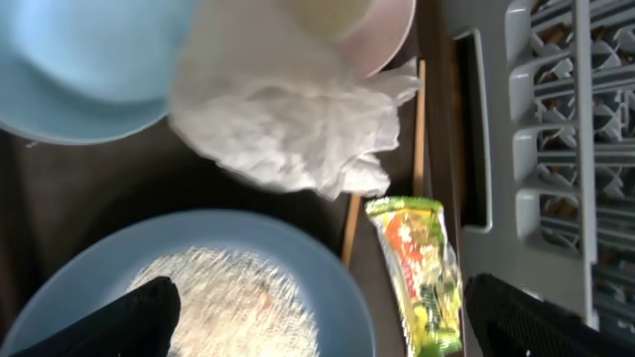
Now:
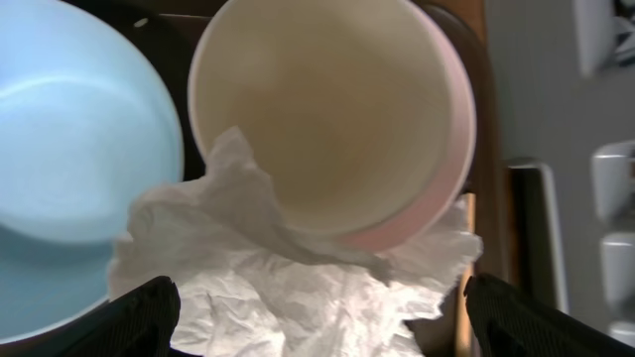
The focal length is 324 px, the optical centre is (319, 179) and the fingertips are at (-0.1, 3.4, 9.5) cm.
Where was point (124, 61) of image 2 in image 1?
out of view
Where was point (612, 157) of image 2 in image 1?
[519, 11]
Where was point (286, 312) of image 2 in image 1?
[285, 123]
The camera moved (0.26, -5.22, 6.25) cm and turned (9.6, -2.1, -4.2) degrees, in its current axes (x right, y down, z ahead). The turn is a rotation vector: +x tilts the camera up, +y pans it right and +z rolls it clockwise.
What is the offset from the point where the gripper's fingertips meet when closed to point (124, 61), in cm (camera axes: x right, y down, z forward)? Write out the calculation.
Match in image 1: out of view, so can't triangulate
Depth by eye ≈ 13.5 cm
Right of the camera ≈ -8.3 cm
Down from the camera ≈ -5.0 cm
Offset = (right, down, depth) - fingertips = (-8.3, -5.0, 13.5) - (-0.1, 3.4, 9.5) = (-8.2, -8.4, 4.0) cm
If I closed now, would that point be between the fingertips? no
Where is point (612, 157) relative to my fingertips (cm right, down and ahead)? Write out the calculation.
Match in image 1: (519, 11)
Lens distortion: small
Without the rotation = (519, 11) rotated by (-9.6, 2.1, 4.2) degrees = (531, 86)
Parallax in x = 531 - 612 = -81 px
Pixels from centre = 531 - 319 = 212 px
Depth = (focal length × move right - pixels from centre × move ahead) / parallax = (324 × 0.26 - 212 × 6.25) / (-81) = (84.24 - 1325) / (-81) = -1240.76 / (-81) = 15.3 cm
Right of the camera ≈ 14.1 cm
Down from the camera ≈ -1.1 cm
Offset = (right, down, depth) - fingertips = (14.1, -1.1, 15.3) - (-0.1, 3.4, 9.5) = (14.2, -4.5, 5.8) cm
If I closed now, would that point be between the fingertips? no
